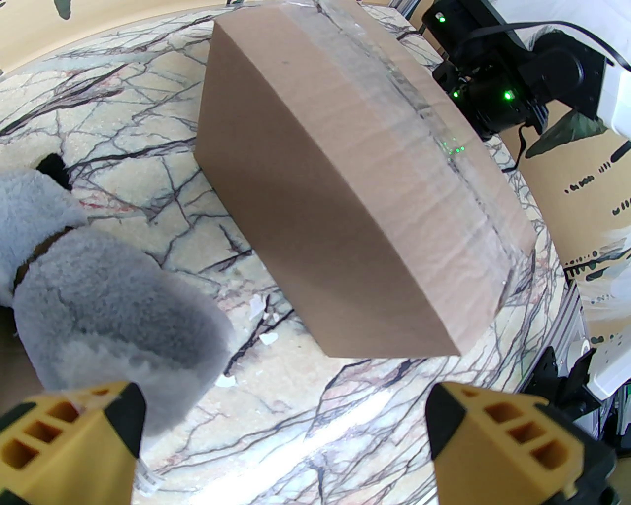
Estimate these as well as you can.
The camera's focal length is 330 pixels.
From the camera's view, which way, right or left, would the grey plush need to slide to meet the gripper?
Right
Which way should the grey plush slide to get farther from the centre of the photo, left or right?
Left
